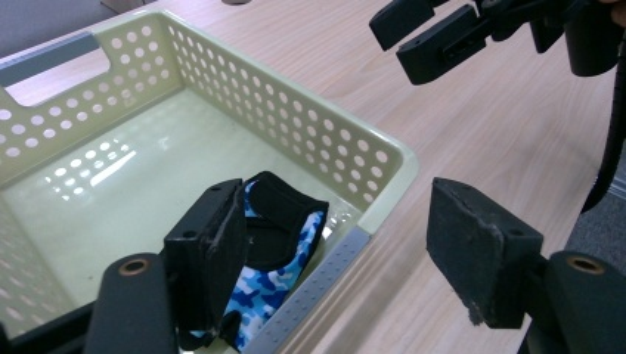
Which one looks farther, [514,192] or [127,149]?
[127,149]

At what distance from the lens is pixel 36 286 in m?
0.193

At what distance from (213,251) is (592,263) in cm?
7.8

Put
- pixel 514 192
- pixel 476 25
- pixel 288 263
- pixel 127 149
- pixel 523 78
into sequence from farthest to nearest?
pixel 523 78
pixel 127 149
pixel 514 192
pixel 288 263
pixel 476 25

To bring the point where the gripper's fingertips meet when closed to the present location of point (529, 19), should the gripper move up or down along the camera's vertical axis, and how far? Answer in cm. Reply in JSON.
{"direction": "up", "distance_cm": 8.1}

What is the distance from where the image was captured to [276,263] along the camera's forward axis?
20.6 cm

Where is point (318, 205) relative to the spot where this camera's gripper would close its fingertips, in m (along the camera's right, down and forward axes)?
(-0.006, 0.013, 0.114)

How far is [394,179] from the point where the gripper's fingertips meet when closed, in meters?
0.080

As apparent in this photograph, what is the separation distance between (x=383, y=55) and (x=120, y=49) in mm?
292

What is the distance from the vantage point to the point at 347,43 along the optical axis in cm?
42.2

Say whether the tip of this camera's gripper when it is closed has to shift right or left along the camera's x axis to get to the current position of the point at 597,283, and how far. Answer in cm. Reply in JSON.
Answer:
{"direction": "right", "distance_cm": 4.1}

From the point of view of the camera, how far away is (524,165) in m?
0.300

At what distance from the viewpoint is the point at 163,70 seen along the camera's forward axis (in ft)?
1.102

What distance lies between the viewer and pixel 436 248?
9.5cm

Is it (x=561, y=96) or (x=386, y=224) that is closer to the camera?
(x=386, y=224)

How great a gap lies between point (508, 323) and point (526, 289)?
0.034 ft

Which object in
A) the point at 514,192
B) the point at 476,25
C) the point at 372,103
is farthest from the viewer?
the point at 372,103

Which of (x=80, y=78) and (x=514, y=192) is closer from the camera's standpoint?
(x=514, y=192)

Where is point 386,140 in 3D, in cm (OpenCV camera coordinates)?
(4.6, -2.3, 20.2)

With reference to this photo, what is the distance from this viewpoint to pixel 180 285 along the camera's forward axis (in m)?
0.070

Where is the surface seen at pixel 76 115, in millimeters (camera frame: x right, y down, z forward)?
(-221, -57, 296)

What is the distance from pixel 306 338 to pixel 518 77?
14.93 inches

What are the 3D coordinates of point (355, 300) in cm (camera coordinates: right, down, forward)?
(2.9, 8.6, 22.4)

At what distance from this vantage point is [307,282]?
147 millimetres

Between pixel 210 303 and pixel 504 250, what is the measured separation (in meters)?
0.065

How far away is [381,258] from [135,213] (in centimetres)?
20.2

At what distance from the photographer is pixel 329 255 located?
0.507 feet
